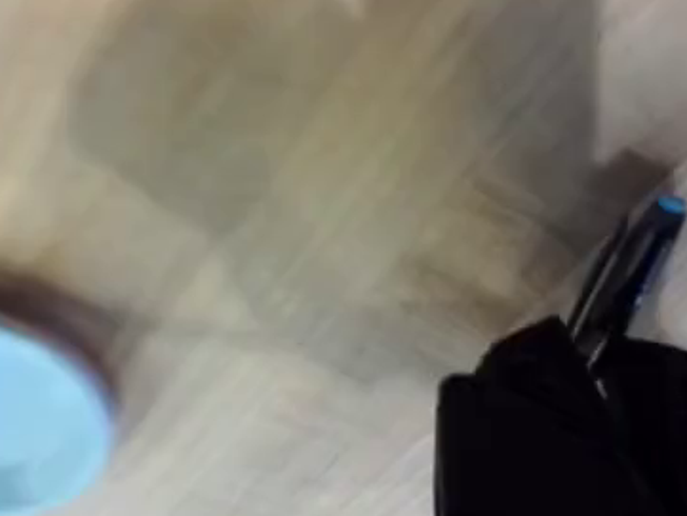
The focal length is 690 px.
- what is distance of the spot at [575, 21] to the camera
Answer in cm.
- The depth is 17.5 centimetres.
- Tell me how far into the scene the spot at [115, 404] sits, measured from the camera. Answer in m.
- Around 0.235 metres.
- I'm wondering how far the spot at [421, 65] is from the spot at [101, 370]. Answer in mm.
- It comes to 139 millimetres.
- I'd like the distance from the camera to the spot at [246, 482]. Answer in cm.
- Looks like 26.0 centimetres.
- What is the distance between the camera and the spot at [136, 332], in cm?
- Estimated at 22.5 centimetres.
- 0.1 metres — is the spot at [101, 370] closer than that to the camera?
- no
